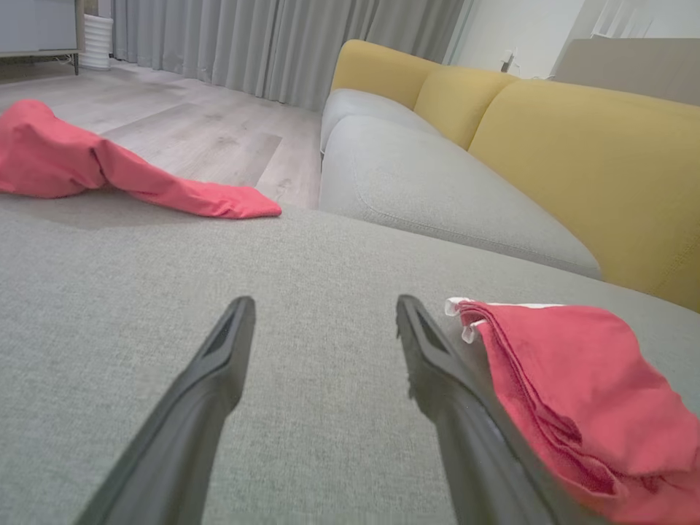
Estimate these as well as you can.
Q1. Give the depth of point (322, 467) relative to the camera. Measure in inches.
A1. 7.0 inches.

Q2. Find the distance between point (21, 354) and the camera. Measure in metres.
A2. 0.176 metres.

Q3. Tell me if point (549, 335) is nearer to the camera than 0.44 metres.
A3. Yes.

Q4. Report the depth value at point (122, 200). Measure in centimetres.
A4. 34.3 centimetres.

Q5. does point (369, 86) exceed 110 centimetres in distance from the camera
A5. Yes.

